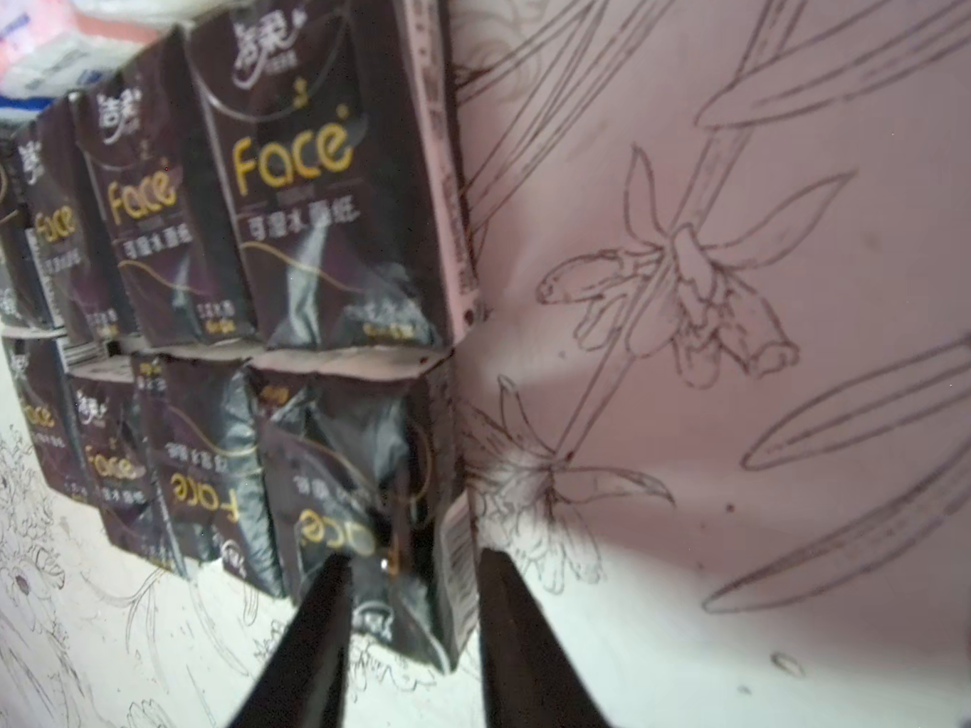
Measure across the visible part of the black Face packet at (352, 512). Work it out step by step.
Physical span ≈ 4.7 cm
Edges: (273, 522), (467, 498)
Span in pixels = √((467 - 273)² + (522 - 498)²) = 195 px
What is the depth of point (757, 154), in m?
0.071
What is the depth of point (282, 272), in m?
0.094
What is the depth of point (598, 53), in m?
0.079
